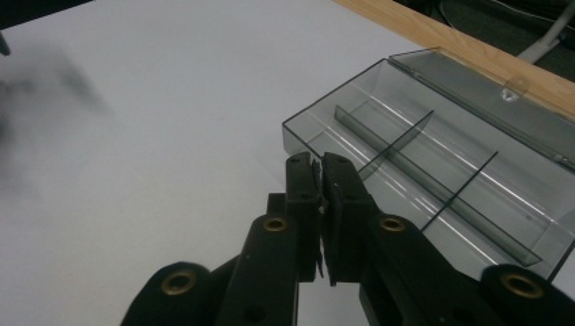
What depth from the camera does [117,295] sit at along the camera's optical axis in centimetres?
19.9

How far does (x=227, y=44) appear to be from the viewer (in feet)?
1.173

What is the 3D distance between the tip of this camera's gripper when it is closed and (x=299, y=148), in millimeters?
119

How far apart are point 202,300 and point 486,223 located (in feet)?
0.752

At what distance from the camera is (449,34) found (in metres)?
0.393

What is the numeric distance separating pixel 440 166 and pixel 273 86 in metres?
0.179

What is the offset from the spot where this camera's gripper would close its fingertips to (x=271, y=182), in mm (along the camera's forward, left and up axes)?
(135, 21, -10)

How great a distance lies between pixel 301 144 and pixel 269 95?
0.355 feet

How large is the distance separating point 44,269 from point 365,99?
0.296 m

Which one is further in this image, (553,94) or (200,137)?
(553,94)

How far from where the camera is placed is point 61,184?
0.817 feet

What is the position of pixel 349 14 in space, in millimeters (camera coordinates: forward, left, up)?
(390, -83, 197)

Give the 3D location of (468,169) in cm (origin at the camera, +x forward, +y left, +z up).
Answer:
(24.7, -15.3, -0.5)

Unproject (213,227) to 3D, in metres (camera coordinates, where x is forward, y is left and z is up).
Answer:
(0.226, 0.056, -0.050)

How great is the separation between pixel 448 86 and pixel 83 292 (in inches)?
14.45

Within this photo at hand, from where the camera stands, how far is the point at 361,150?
260 mm

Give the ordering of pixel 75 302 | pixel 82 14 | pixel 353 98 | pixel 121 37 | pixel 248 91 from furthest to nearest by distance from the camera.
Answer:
pixel 82 14 > pixel 121 37 > pixel 248 91 > pixel 353 98 > pixel 75 302

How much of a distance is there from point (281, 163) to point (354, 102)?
0.091 meters

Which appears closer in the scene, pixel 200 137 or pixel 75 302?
pixel 75 302

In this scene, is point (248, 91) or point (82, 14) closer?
point (248, 91)

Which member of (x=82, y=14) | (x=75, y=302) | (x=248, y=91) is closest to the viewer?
(x=75, y=302)

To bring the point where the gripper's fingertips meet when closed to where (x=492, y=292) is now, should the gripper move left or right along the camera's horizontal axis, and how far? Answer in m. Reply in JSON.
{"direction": "right", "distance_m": 0.029}

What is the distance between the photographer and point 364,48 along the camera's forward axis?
348 millimetres

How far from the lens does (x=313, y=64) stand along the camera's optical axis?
0.333 meters

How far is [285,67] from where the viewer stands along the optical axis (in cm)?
33.1

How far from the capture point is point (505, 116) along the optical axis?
0.287 m

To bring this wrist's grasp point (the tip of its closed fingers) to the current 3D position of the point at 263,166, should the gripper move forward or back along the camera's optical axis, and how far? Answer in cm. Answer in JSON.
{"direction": "forward", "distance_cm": 14.4}
